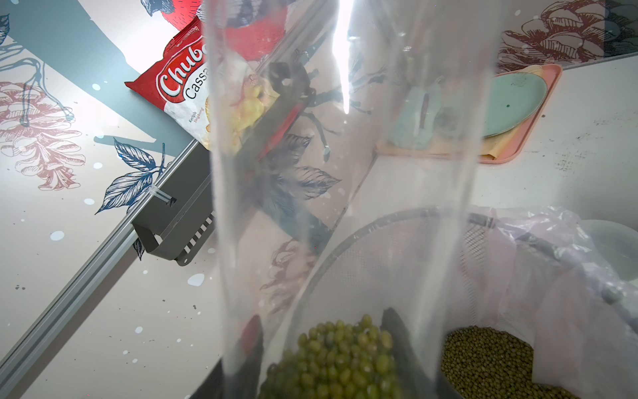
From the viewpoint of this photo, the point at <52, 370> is 408 mm away.
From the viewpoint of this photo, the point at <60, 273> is 399 mm away.
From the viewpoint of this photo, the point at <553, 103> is 460 mm away.
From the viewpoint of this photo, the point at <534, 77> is 495 mm away.
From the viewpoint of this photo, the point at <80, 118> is 395 mm away.
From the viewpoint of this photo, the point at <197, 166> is 451 mm away.
